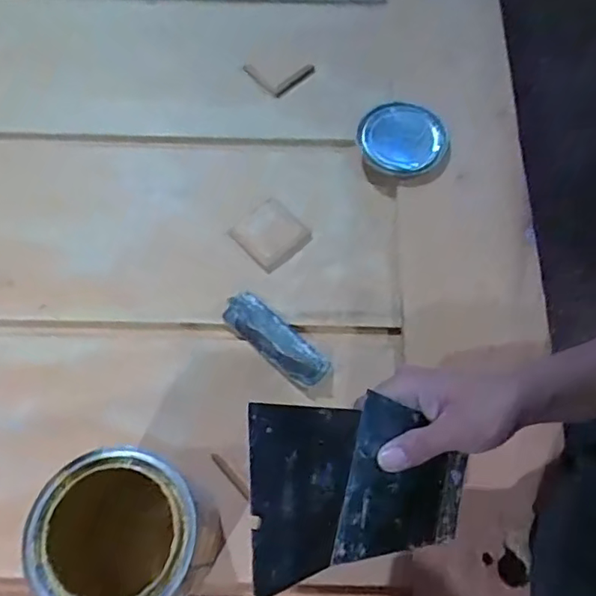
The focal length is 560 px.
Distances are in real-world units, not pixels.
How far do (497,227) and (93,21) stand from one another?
511 millimetres

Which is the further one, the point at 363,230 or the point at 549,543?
the point at 363,230

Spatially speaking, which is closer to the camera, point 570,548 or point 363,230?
point 570,548

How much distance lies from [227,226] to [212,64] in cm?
21.8

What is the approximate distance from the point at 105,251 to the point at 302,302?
210 millimetres

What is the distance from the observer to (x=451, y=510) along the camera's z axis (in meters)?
0.397

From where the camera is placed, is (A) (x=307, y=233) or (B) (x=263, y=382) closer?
(B) (x=263, y=382)

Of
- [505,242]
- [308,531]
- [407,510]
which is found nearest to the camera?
[308,531]

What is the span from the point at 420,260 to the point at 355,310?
8.8cm

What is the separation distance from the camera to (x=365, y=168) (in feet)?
1.948

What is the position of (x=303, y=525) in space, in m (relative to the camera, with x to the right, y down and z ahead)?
(0.003, 0.139, 0.344)

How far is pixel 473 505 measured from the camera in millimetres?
465

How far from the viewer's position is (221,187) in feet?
1.854

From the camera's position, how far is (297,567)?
1.115ft

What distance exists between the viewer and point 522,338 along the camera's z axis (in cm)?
51.3

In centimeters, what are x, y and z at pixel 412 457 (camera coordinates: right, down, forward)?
(7.4, 10.4, 36.5)

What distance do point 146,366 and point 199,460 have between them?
0.097 meters

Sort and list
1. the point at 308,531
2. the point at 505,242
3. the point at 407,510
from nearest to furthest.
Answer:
the point at 308,531 < the point at 407,510 < the point at 505,242

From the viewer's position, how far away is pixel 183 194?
0.567 meters

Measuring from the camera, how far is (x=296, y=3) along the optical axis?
0.696 m

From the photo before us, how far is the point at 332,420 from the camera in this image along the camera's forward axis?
0.353 m

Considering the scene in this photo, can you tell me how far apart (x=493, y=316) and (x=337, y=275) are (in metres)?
0.154

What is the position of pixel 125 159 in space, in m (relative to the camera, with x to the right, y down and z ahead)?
(-0.175, -0.141, 0.573)
